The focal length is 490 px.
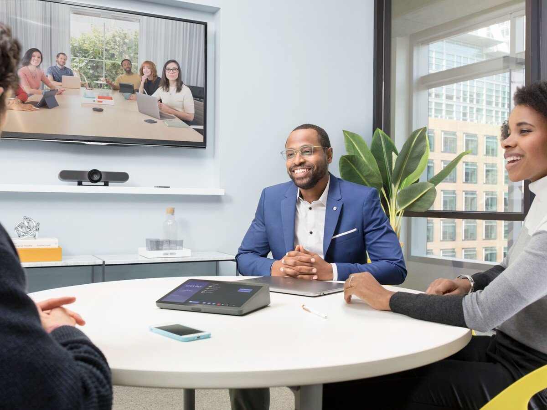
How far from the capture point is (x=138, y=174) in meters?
3.88

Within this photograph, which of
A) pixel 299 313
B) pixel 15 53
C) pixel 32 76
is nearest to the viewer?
pixel 15 53

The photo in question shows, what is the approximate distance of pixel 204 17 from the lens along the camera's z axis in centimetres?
419

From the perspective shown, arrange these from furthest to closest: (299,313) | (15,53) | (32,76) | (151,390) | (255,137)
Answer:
1. (255,137)
2. (32,76)
3. (151,390)
4. (299,313)
5. (15,53)

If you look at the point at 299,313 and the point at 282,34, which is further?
the point at 282,34

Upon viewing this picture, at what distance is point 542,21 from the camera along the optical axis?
351 cm

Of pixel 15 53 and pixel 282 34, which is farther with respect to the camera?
pixel 282 34

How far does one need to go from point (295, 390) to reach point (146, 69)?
11.0 feet

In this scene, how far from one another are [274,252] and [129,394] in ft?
3.71

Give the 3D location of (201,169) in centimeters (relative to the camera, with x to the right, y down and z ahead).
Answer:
(-61, -30, 414)

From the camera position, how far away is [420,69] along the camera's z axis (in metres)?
4.48

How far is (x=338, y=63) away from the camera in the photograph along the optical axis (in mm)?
4656

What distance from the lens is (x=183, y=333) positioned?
104 cm

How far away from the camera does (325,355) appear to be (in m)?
0.94

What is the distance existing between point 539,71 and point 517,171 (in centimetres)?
236

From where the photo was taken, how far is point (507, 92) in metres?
3.73

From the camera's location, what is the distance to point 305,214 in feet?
8.12

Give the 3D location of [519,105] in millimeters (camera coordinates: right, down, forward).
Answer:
(785, -319, 1563)

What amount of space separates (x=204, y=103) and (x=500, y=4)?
2455 mm

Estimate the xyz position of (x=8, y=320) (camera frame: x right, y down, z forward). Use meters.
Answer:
(-0.35, 0.15, 0.65)

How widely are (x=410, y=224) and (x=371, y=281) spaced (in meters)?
3.27

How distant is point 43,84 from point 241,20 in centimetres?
168
